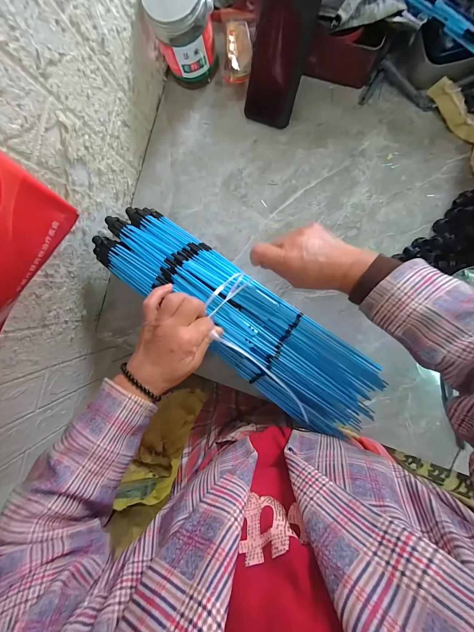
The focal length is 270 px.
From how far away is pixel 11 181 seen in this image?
15.7cm

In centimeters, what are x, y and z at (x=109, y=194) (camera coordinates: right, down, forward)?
(-21.3, -20.3, 45.2)

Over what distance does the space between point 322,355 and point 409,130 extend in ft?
1.312

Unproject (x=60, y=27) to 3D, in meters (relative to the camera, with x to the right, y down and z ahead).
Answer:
(-0.190, -0.311, 0.292)

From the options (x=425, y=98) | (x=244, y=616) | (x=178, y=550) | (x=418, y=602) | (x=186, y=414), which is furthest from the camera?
(x=186, y=414)

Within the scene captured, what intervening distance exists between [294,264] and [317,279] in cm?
3.4

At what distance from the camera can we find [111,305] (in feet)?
1.709

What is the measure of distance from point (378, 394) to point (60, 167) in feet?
1.949

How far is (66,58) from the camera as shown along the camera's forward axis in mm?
309

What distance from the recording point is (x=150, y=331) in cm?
32.4

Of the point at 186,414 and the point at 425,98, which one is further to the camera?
the point at 186,414

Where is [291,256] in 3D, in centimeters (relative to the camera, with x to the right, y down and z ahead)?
(6.5, -7.0, 32.2)

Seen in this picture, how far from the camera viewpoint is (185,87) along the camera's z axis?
0.480m

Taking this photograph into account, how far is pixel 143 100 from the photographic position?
45.0 cm

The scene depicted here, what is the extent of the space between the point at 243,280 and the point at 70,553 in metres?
0.356

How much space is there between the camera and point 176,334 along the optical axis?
0.313 meters

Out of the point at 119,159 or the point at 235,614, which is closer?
the point at 235,614

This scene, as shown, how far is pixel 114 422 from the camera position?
0.292m

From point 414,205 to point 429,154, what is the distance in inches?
3.23

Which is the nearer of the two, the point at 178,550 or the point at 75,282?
the point at 178,550

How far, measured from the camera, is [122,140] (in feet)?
1.426

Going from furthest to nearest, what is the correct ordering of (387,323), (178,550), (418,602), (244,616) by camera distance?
(387,323)
(178,550)
(244,616)
(418,602)

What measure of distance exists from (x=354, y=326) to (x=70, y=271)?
18.90 inches
